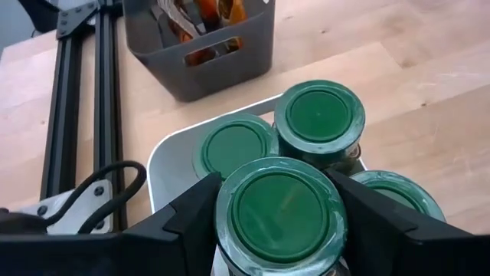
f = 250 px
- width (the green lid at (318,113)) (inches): 1.6
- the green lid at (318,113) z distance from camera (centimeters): 12.1
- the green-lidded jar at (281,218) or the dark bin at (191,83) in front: green-lidded jar
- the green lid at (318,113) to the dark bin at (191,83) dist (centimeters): 16.7
